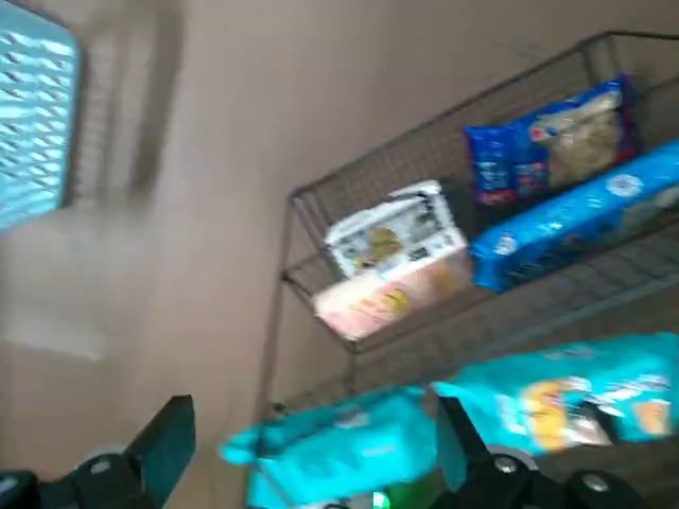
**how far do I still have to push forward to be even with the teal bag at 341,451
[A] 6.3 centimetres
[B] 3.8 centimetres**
A

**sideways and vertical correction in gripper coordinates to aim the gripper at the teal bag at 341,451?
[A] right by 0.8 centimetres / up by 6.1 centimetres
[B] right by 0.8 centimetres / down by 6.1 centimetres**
B

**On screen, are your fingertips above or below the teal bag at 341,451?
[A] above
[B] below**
A

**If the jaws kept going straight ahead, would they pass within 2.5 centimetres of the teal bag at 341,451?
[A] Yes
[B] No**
B

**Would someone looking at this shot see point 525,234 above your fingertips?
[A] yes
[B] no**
A

